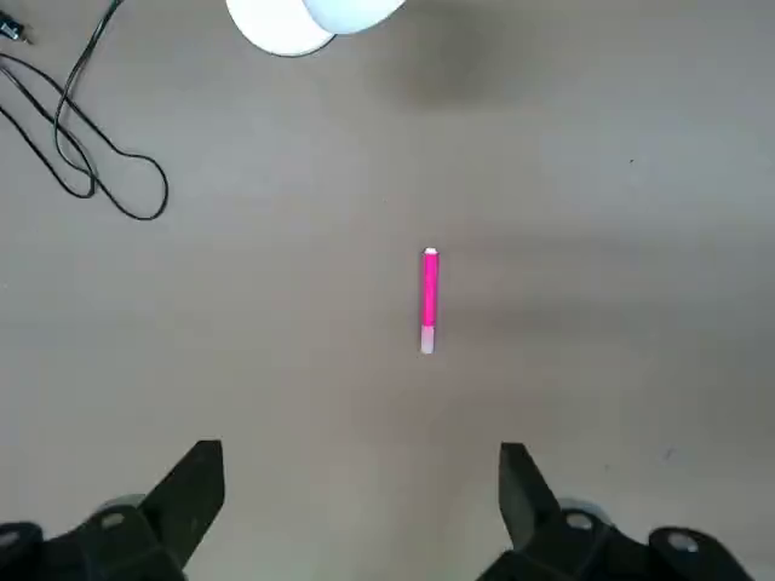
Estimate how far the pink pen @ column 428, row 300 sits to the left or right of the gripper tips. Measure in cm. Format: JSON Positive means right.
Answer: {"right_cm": 4.8}
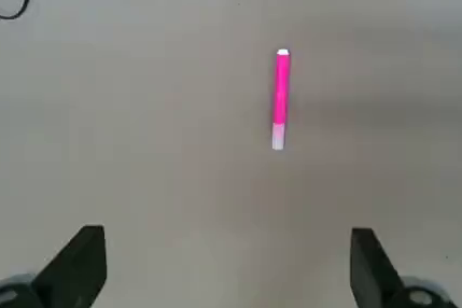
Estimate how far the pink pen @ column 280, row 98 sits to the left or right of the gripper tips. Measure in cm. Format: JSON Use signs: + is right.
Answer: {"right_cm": 3.7}
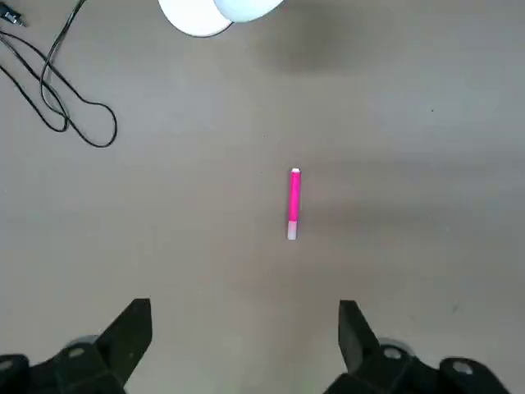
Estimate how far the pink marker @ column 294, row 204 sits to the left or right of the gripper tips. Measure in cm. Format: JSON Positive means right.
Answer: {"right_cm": 5.7}
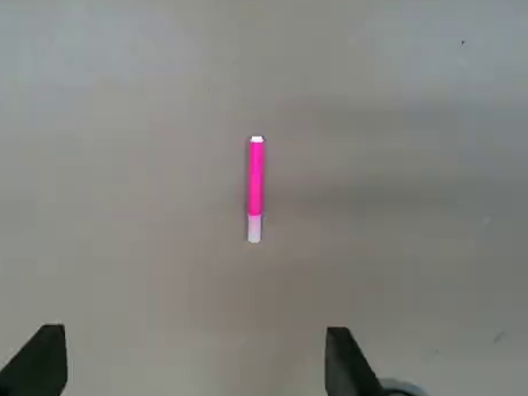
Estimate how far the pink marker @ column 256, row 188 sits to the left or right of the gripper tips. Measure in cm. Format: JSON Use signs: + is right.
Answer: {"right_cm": 4.3}
